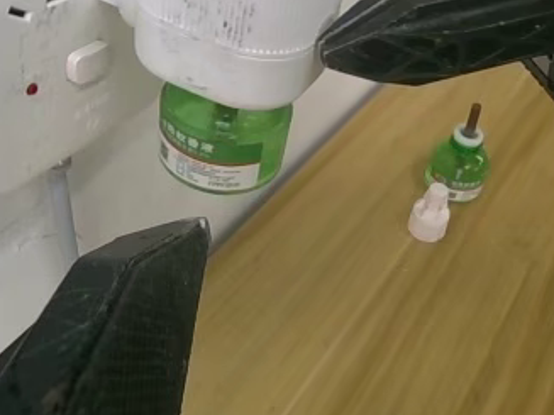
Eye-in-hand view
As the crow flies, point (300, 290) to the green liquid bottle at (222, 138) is 22.4 cm.
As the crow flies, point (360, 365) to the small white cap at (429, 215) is 11.8 cm.
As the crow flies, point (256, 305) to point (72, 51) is 23.2 cm.
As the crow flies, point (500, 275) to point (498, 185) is 9.1 cm.
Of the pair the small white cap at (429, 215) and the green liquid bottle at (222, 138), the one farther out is the small white cap.
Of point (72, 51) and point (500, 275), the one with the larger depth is point (500, 275).
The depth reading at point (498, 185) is 50.0 cm.
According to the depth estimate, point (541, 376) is 38.5 cm from the camera.
